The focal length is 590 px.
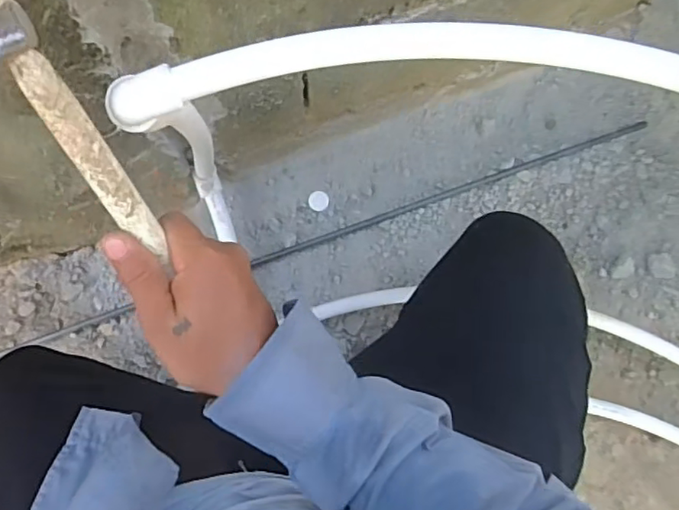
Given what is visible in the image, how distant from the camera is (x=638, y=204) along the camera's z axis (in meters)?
0.849

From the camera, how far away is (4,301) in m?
0.884

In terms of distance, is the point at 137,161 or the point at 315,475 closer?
the point at 315,475

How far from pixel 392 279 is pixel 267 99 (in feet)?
1.095

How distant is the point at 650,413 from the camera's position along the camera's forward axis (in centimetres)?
84.4

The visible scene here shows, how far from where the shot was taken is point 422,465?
1.235 feet

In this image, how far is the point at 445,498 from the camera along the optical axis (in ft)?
1.215

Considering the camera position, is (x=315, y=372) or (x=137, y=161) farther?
(x=137, y=161)

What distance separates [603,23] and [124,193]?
0.762 metres

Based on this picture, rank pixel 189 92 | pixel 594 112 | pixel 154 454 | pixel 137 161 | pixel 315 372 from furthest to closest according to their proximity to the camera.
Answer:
pixel 594 112
pixel 137 161
pixel 154 454
pixel 315 372
pixel 189 92

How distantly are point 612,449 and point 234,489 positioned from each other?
0.538m

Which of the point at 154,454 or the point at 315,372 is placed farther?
the point at 154,454

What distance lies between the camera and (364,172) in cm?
88.7

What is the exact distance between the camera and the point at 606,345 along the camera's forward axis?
0.856 metres

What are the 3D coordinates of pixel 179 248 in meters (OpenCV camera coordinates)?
(-0.099, -0.005, 0.361)

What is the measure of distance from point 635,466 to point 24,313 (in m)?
0.888

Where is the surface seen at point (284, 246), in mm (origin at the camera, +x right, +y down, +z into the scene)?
(-84, -16, 880)

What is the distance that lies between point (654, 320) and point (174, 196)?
0.694m

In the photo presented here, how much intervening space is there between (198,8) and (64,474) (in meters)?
0.444

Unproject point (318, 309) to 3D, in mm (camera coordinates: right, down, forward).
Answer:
(-32, 75, 859)

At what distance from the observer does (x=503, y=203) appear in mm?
881

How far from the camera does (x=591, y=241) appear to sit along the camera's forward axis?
2.818 feet

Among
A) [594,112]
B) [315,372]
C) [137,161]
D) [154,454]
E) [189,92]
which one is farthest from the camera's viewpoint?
[594,112]
